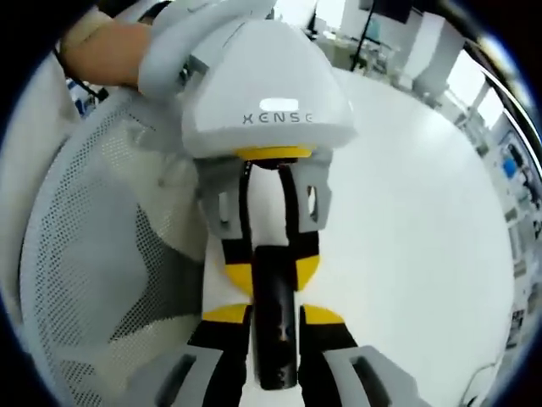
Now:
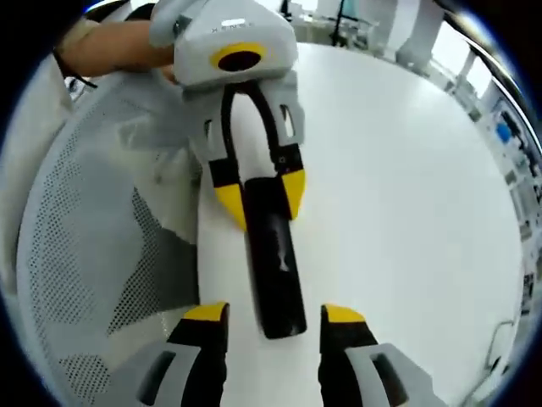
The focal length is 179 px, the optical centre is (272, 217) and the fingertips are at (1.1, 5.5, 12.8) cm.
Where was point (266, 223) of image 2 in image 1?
[273, 297]
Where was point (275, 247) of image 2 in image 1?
[278, 319]
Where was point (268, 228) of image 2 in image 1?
[274, 300]
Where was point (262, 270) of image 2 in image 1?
[265, 336]
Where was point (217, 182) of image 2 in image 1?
[228, 259]
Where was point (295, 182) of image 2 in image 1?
[307, 265]
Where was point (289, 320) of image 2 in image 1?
[282, 371]
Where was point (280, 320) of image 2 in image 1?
[275, 373]
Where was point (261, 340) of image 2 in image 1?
[257, 389]
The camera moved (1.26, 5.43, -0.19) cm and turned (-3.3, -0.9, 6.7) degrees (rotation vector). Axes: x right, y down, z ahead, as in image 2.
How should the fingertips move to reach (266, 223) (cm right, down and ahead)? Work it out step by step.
Match in image 1: (273, 297)
Lens distortion: small
Without the rotation = (273, 297) rotated by (3.3, 0.9, -6.7) degrees = (284, 284)
Parallax in y = 284 − 223 = 61 px
Pixels from centre = 284 − 217 = 67 px
Depth = (focal length × move down − pixels from centre × move ahead) / parallax = (179 × 5.43 − 67 × (-0.19)) / 61 = (971.97 − (-12.73)) / 61 = 984.7 / 61 = 16.1 cm
Right of the camera = (x − centre x) × depth / focal length = (266 − 272) × 16.1 / 179 = -0.5 cm
Down from the camera = (y − centre y) × depth / focal length = (223 − 217) × 16.1 / 179 = 0.5 cm
From the fingertips = (right, down, depth) − fingertips = (-0.5, 0.5, 16.1) − (1.1, 5.5, 12.8) = (-1.6, -5.0, 3.3) cm
Would the fingertips close on that exact spot? no
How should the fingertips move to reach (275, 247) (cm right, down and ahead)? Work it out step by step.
Match in image 1: (278, 319)
Lens distortion: too large to triangulate
Depth by eye ≈ 15.8 cm
Right of the camera = (x − centre x) × depth / focal length = (275 − 272) × 15.8 / 179 = 0.3 cm
Down from the camera = (y − centre y) × depth / focal length = (247 − 217) × 15.8 / 179 = 2.6 cm
From the fingertips = (right, down, depth) − fingertips = (0.3, 2.6, 15.8) − (1.1, 5.5, 12.8) = (-0.8, -2.9, 3.0) cm
Would the fingertips close on that exact spot? no
